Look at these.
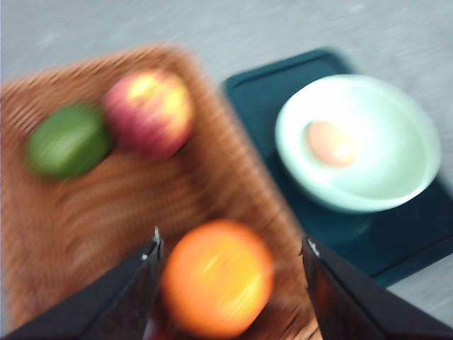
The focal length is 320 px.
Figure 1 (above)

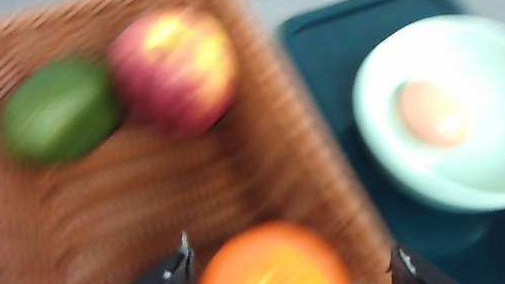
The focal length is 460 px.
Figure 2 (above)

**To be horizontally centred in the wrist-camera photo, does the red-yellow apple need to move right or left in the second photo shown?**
Right.

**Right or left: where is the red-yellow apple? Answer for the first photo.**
Left.

